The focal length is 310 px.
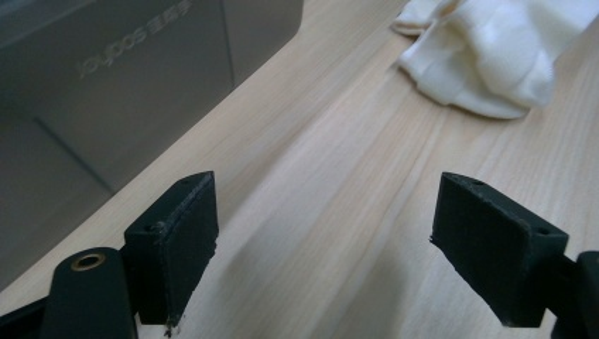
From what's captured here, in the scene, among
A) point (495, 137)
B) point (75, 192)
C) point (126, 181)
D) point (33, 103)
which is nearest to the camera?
point (33, 103)

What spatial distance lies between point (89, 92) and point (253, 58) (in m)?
0.087

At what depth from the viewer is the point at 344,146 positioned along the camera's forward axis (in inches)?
5.74

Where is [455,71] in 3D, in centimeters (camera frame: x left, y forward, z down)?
(-7.9, 15.4, -5.0)

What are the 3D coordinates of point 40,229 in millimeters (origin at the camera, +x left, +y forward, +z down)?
(90, 106, 21)

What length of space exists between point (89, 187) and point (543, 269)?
0.138 meters

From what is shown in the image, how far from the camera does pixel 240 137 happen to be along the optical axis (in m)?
0.147

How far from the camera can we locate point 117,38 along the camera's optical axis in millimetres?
90

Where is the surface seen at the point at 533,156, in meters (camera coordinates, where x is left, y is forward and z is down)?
(-0.112, 0.146, -0.007)

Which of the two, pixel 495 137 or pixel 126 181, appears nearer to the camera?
pixel 126 181

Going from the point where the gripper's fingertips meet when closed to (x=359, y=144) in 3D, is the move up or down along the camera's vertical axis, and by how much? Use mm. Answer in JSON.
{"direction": "up", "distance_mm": 19}

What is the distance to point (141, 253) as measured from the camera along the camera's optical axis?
62 mm

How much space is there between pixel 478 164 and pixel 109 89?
0.153 meters

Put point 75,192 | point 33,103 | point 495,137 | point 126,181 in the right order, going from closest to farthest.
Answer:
point 33,103
point 75,192
point 126,181
point 495,137

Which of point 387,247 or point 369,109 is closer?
point 387,247

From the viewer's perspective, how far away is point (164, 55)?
0.357 feet

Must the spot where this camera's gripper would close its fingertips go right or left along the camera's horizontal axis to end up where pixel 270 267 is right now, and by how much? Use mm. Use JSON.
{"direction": "left", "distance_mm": 21}

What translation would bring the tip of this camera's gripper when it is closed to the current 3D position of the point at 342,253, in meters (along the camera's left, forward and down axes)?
(-0.007, 0.007, 0.025)

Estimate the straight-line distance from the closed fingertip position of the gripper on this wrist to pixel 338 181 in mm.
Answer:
24

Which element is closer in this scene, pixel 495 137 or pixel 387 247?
pixel 387 247

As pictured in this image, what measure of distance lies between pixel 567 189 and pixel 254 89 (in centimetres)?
15.5

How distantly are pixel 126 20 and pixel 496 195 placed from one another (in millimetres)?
112

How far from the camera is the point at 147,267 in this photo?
63 millimetres

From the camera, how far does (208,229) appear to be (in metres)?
0.086

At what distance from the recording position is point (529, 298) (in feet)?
0.208

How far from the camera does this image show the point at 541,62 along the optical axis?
141mm

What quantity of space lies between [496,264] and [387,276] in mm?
51
